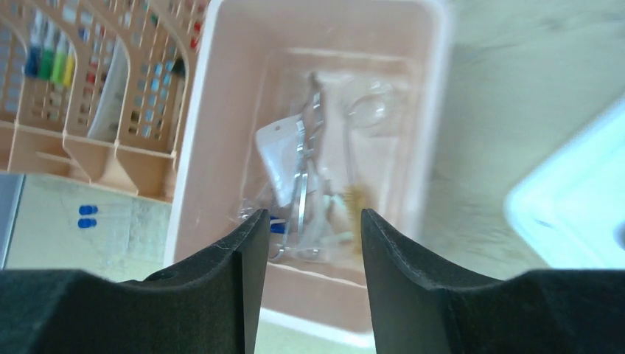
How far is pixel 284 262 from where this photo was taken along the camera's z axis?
0.414 meters

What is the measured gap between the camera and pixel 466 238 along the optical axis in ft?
1.211

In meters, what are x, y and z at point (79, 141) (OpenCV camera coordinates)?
(-0.294, -0.051, 0.389)

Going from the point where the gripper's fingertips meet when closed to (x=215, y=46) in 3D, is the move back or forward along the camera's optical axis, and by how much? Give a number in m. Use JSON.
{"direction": "forward", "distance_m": 0.143}

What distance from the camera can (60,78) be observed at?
1.379ft

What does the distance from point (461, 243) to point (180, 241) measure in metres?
0.303

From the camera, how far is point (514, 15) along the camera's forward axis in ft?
1.199

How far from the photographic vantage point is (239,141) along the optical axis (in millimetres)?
362

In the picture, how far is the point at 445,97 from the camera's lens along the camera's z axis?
379 mm

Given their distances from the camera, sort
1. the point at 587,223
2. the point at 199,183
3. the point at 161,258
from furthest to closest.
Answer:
the point at 161,258 → the point at 587,223 → the point at 199,183

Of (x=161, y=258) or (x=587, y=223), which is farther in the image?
(x=161, y=258)

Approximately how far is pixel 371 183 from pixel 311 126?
104 mm

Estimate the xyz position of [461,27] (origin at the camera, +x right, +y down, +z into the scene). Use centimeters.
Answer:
(17.1, -18.4, 37.8)

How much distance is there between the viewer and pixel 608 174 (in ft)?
1.073

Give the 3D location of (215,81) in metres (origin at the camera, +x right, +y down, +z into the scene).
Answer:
(-0.098, -0.096, 0.303)

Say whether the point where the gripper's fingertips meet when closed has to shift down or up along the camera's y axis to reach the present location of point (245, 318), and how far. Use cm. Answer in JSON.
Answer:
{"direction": "down", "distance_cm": 2.6}

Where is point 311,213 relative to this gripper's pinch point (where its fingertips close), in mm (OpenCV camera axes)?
(-7, 24, 253)

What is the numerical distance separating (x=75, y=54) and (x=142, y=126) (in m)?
0.113

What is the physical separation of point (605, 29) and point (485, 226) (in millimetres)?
249

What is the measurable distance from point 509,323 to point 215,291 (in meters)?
0.055

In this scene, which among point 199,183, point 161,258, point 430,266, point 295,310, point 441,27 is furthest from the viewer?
point 161,258

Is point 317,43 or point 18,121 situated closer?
point 317,43

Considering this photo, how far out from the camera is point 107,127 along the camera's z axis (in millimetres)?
420

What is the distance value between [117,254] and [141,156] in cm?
17.0

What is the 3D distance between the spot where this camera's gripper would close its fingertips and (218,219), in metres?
0.227

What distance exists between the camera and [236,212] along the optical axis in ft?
1.265
